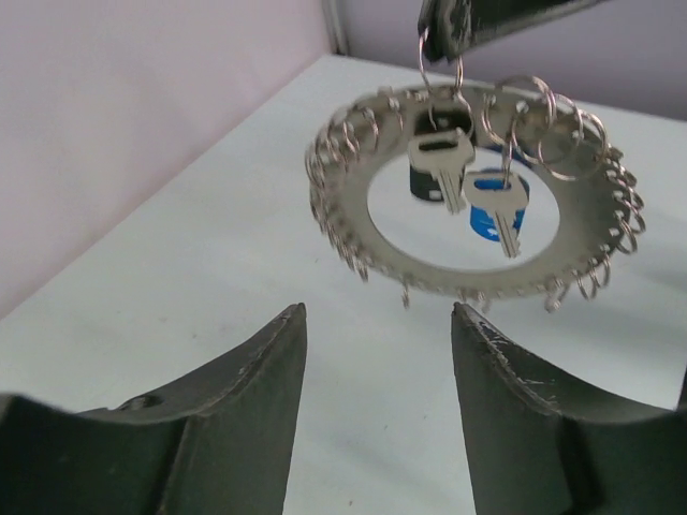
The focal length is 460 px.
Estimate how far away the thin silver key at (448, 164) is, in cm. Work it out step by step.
Real span ≈ 1.8 cm
Endpoints: (434, 176), (472, 145)
Apparent span = sqrt((472 - 434)^2 + (176 - 145)^2) = 49 px
Depth = focal length * real span / apparent span = 460 * 1.8 / 49 = 16.9 cm
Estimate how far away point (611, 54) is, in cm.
67.1
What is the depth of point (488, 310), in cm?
48.5
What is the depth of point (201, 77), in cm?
69.9
